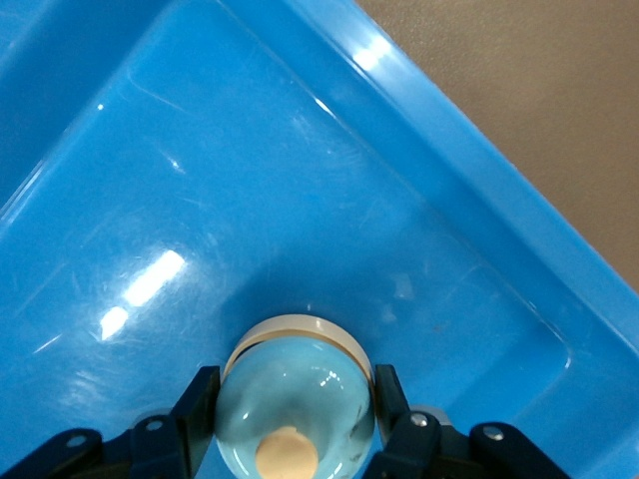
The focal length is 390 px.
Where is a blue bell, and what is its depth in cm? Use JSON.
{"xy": [296, 401], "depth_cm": 12.4}
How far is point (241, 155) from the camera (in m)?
0.152
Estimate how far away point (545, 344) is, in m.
0.162
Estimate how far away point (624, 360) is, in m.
0.137
